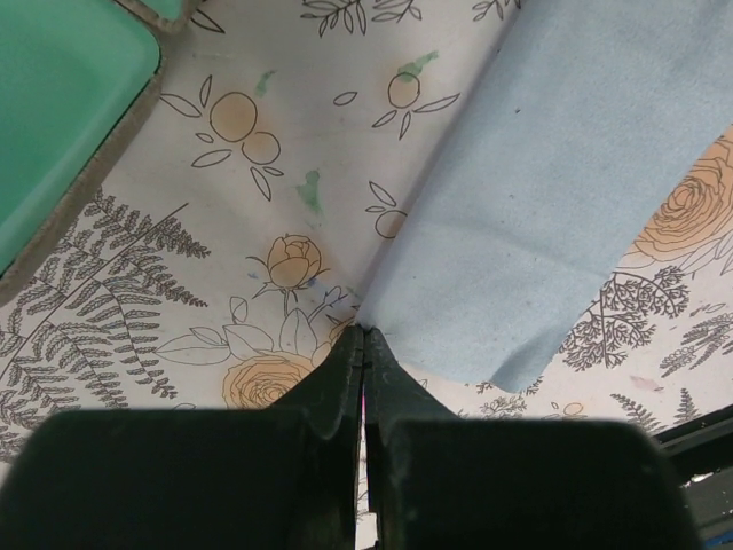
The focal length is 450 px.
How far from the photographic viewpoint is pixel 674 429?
0.19 m

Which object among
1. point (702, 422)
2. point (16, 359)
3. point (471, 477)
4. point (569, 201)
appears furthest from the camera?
point (702, 422)

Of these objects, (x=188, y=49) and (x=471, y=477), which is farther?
(x=188, y=49)

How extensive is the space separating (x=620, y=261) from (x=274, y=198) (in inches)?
4.28

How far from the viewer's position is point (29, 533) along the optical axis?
0.093 ft

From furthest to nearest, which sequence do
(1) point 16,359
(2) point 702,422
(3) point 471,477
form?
(2) point 702,422
(1) point 16,359
(3) point 471,477

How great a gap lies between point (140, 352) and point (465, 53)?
0.14 meters

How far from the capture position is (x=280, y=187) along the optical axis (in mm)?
122

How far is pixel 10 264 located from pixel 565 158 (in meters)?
0.13

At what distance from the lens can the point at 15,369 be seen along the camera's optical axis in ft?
0.50

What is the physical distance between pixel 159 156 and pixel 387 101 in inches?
2.40

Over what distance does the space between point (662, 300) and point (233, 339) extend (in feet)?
0.48

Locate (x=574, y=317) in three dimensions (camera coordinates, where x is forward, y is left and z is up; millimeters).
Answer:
(151, -70, -13)

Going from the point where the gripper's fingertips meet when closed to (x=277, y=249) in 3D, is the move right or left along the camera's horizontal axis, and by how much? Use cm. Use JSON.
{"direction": "left", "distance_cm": 2.5}

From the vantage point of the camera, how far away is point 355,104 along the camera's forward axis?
0.367ft

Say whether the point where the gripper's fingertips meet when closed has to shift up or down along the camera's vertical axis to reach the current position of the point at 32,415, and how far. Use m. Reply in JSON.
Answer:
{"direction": "down", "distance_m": 0.032}

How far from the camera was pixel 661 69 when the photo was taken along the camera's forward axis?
0.11 m

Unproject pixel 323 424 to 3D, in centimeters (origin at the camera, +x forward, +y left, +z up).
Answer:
(7.1, 0.7, -2.3)

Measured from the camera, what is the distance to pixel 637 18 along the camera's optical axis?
10.4 centimetres

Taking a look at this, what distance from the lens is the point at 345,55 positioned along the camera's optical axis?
10.6 centimetres

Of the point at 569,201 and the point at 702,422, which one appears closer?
the point at 569,201

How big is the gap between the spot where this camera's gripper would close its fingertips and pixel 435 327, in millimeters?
25

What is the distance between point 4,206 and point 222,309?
0.07m

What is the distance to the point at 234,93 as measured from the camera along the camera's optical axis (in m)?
0.11

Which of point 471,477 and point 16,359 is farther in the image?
point 16,359

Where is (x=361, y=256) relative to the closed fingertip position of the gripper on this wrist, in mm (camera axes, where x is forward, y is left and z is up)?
(-14, 0, 26)

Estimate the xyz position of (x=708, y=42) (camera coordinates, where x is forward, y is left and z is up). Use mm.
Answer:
(108, -83, 58)
